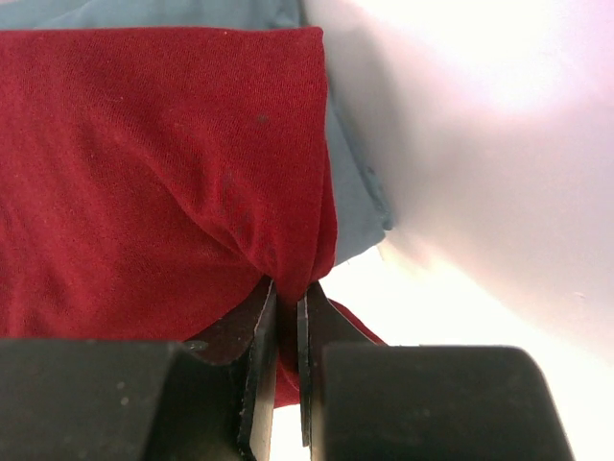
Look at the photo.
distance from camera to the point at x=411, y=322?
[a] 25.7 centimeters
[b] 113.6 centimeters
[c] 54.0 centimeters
a
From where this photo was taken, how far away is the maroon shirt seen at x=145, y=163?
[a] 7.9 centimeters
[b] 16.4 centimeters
b
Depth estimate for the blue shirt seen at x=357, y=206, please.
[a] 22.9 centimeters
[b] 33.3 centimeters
a
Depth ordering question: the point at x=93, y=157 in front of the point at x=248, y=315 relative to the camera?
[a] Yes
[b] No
b
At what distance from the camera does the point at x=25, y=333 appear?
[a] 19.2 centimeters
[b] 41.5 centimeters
a
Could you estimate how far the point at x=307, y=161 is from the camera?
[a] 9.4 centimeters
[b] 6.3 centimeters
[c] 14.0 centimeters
c
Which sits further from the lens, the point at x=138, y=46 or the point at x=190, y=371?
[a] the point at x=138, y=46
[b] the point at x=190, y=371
a
